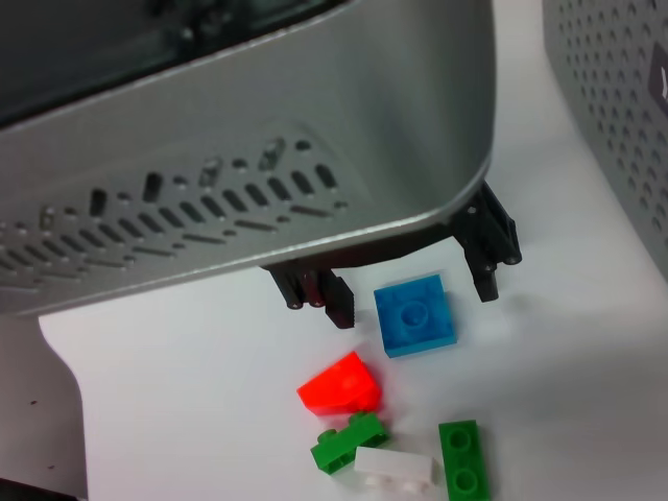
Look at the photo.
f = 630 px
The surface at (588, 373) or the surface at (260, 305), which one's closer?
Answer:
The surface at (588, 373).
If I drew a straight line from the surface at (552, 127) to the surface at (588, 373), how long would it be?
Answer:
4.9 inches.
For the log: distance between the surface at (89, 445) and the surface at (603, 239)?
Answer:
10.3 inches.
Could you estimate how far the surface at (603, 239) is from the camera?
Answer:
11.2 inches.
